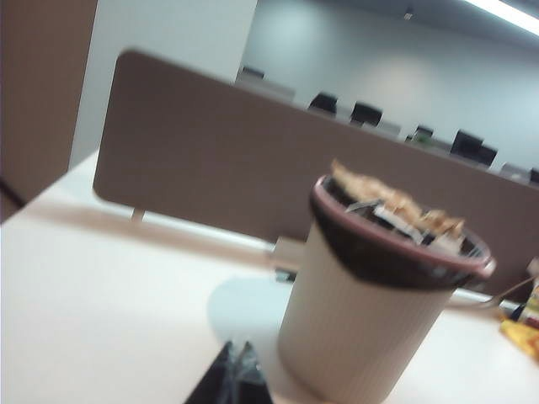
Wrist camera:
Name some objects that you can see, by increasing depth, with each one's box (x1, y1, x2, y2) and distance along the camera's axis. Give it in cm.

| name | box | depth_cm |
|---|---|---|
| white ribbed trash bin | [279, 178, 494, 404] | 47.5 |
| brown desk divider | [93, 52, 539, 292] | 80.3 |
| black computer monitor | [309, 93, 337, 114] | 319.7 |
| black computer monitor | [350, 103, 382, 126] | 356.3 |
| black computer monitor | [477, 146, 498, 166] | 362.5 |
| black computer monitor | [451, 130, 483, 161] | 375.0 |
| black computer monitor | [415, 125, 434, 137] | 507.9 |
| black computer monitor | [243, 66, 264, 79] | 521.0 |

